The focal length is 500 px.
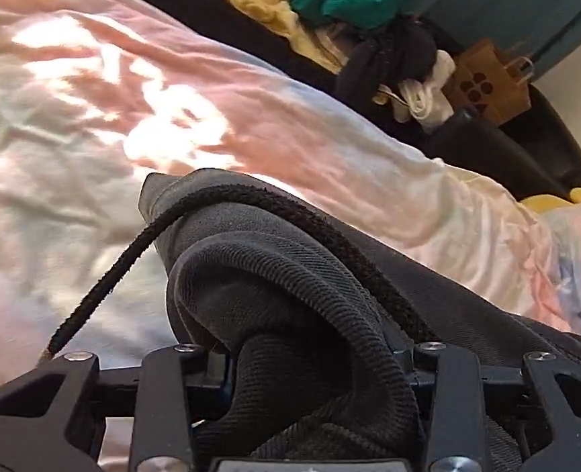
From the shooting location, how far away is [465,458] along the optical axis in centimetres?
6.4

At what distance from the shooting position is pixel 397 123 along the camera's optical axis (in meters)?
1.396

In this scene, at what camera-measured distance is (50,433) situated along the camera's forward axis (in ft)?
0.221

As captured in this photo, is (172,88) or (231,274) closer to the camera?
(231,274)

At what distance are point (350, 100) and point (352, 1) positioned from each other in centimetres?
27.4

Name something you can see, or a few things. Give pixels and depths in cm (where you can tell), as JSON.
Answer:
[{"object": "brown paper bag", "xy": [495, 85], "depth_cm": 164.6}, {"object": "black drawstring", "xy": [98, 289]}]

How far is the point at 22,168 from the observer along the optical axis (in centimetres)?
36.0

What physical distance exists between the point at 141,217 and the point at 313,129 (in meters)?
0.302

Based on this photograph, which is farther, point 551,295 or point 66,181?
point 551,295

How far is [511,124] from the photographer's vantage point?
178.7 cm

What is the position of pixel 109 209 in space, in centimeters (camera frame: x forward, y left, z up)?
(40.2, 15.2, 2.1)

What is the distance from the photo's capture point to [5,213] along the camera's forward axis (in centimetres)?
33.1

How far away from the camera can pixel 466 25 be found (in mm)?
1752

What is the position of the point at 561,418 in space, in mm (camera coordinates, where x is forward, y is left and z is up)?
(69, -43, -31)

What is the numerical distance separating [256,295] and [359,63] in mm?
1269

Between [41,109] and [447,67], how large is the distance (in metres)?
1.348

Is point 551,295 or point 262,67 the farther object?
point 551,295

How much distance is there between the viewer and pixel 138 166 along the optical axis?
446 millimetres
